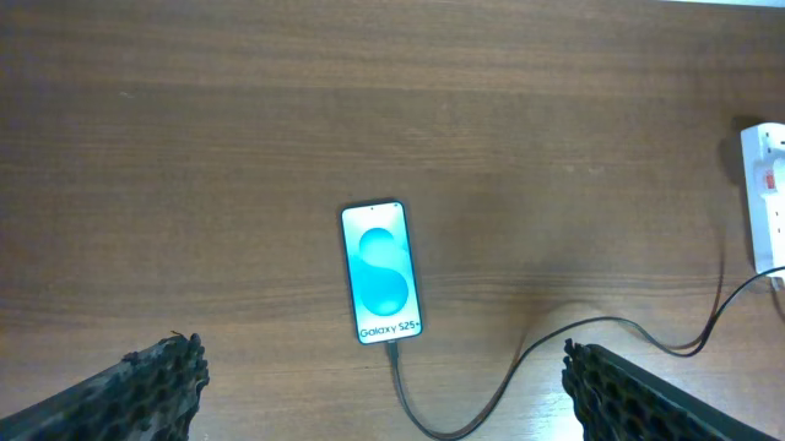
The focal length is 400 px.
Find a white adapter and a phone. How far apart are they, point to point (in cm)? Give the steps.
White adapter: at (762, 136), depth ≈ 53.7 cm
Phone: at (383, 286), depth ≈ 46.1 cm
Offset across the image ≈ 54.8 cm
Depth offset = 53.7 − 46.1 = 7.6 cm
Straight-line distance = √(offset across the image² + depth offset²) = √(54.8² + 7.6²) = 55.3 cm
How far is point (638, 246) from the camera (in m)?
0.519
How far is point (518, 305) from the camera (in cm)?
48.8
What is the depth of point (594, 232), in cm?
51.3
